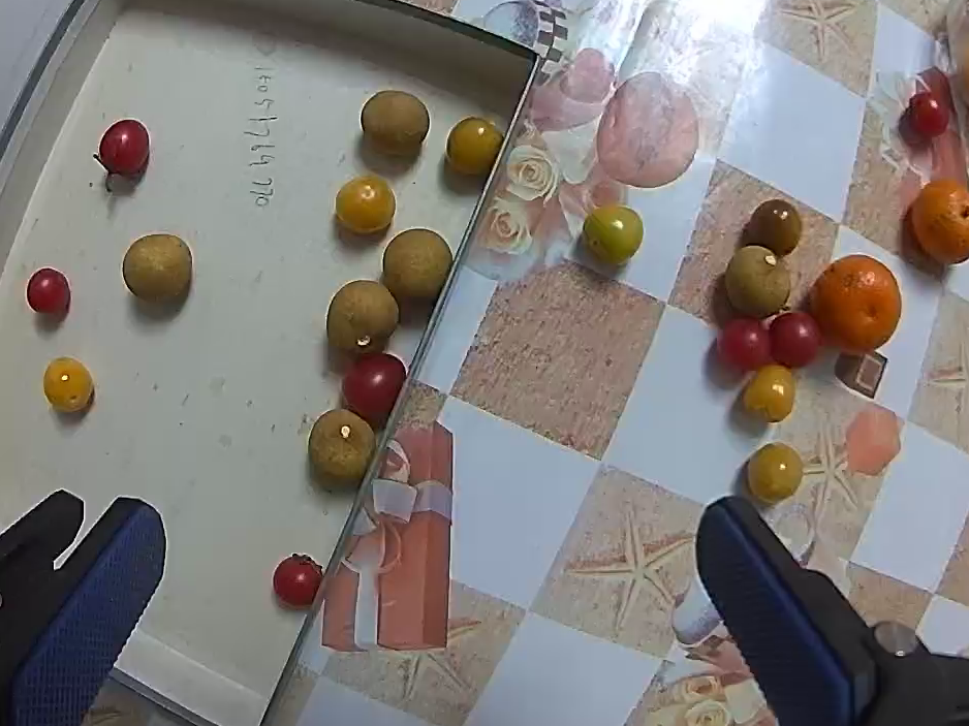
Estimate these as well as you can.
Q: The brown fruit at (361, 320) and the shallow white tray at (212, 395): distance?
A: Approx. 2.9 inches
